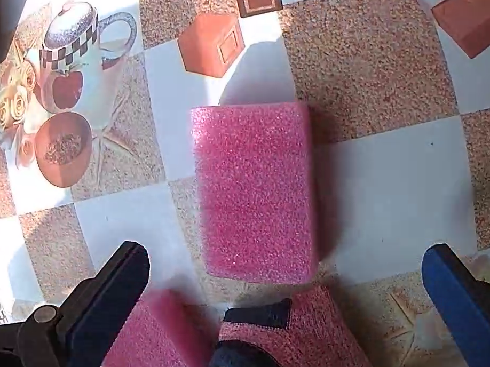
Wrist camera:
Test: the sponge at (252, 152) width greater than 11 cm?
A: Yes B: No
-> B
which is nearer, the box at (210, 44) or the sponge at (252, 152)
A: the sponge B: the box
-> A
